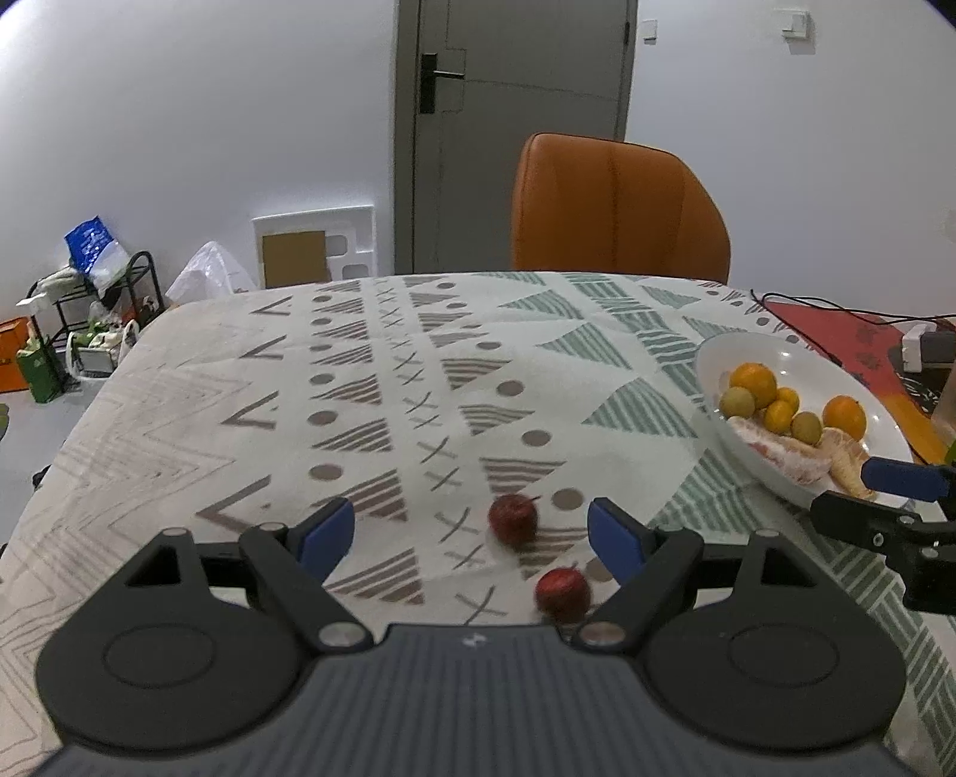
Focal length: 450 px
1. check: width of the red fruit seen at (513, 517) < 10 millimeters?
Nope
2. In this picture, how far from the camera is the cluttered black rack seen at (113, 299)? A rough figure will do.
Depth: 1.27 meters.
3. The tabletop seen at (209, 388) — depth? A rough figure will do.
It's 0.29 meters away.
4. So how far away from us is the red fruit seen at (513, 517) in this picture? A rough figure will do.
0.20 meters or so.
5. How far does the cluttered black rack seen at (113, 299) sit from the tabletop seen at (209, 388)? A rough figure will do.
Somewhere around 1.59 meters.
